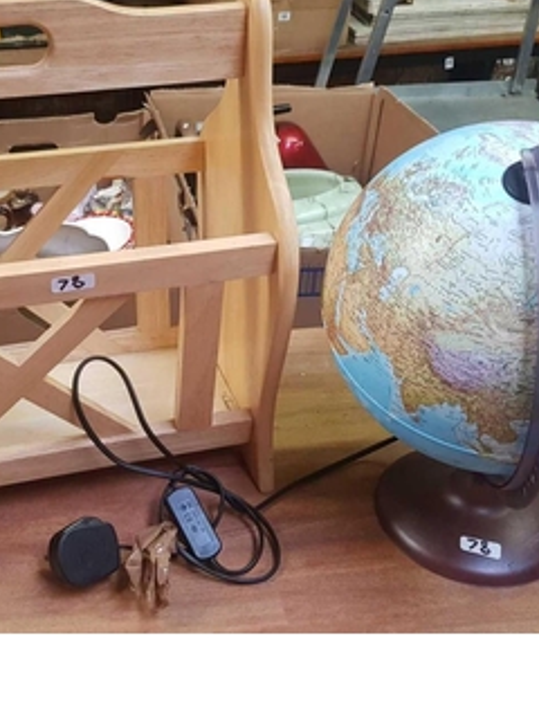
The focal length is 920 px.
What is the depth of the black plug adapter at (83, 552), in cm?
82.7
